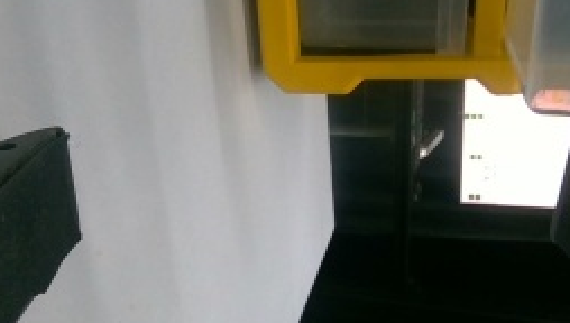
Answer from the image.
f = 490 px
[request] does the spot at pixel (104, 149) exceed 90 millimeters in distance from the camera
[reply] Yes
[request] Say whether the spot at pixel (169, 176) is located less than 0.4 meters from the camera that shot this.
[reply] Yes
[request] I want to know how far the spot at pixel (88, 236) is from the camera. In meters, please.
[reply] Roughly 0.135 meters
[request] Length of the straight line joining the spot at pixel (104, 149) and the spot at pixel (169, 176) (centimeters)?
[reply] Roughly 4.0 centimeters
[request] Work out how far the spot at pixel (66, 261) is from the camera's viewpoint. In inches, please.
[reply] Roughly 4.9 inches
